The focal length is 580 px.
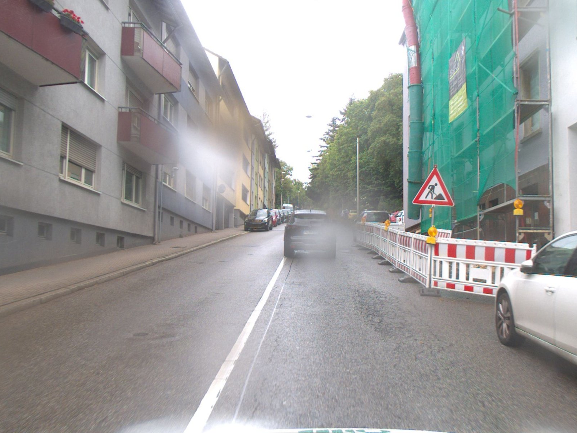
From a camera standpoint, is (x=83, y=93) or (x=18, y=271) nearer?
(x=18, y=271)

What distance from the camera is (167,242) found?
25577 mm

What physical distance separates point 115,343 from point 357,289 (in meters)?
6.10

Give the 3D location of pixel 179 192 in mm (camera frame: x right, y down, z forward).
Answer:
(-5390, -1141, 29098)

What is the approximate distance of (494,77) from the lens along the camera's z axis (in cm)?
1416

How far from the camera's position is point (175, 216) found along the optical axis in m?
28.5

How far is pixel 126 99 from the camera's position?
20.8 meters

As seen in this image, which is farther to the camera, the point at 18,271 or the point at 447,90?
the point at 447,90

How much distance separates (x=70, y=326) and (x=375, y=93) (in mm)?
70342

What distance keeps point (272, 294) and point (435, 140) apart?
40.2 ft

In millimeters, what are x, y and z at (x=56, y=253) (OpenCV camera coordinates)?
(-5888, 887, 15100)

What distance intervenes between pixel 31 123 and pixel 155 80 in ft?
30.2

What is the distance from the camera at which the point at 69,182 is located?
1558 cm

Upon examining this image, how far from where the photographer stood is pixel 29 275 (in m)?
13.1

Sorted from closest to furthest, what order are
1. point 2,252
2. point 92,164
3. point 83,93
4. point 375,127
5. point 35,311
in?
point 35,311
point 2,252
point 83,93
point 92,164
point 375,127

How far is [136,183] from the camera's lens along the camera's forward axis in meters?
22.3

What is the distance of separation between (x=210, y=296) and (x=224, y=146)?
33436mm

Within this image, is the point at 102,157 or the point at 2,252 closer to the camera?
the point at 2,252

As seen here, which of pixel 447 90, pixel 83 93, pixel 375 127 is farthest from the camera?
pixel 375 127

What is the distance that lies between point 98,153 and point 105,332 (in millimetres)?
11472

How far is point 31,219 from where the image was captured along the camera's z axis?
13.7 m

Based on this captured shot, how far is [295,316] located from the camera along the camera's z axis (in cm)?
885

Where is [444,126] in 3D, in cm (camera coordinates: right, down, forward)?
(528, -288, 1947)
